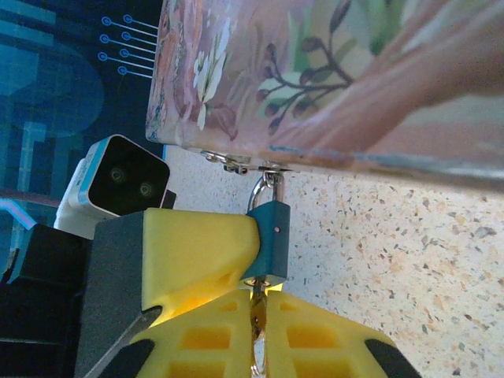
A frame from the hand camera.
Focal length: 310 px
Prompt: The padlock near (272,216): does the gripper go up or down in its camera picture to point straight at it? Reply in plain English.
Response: It has to go up to point at the padlock near (272,216).

